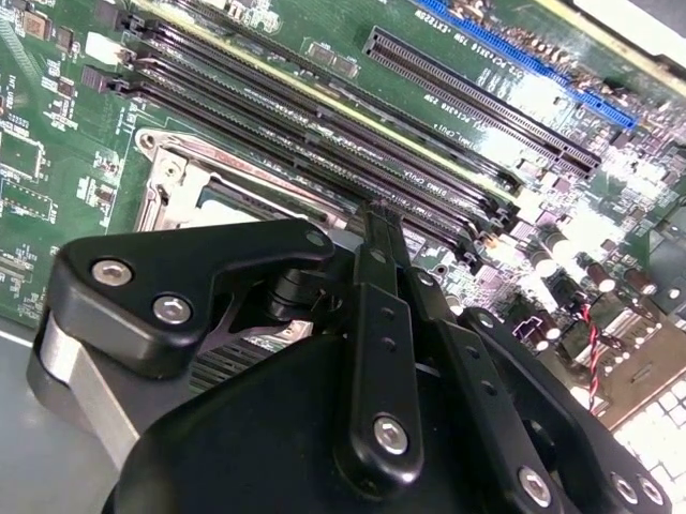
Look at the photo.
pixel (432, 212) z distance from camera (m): 0.163
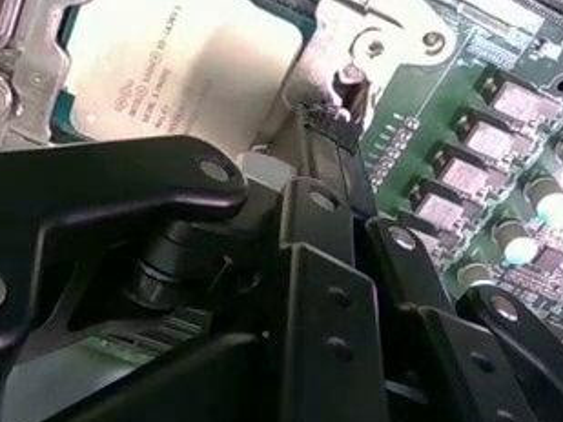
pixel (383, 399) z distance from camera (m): 0.079
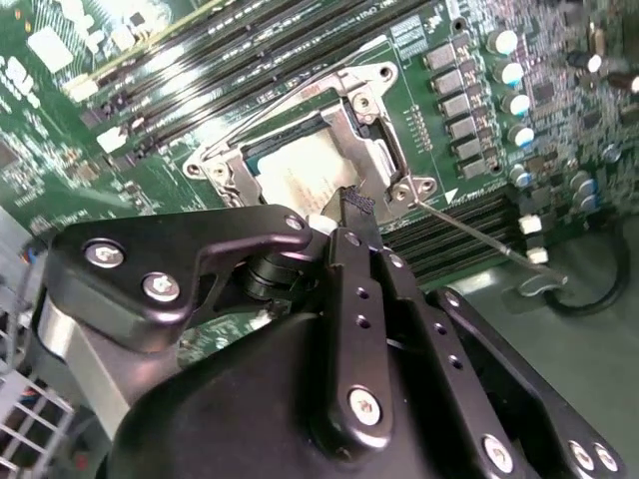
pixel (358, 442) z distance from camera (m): 0.058
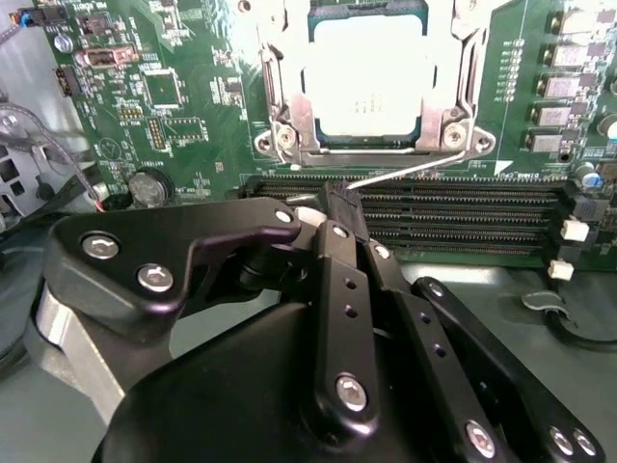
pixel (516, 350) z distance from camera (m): 0.153
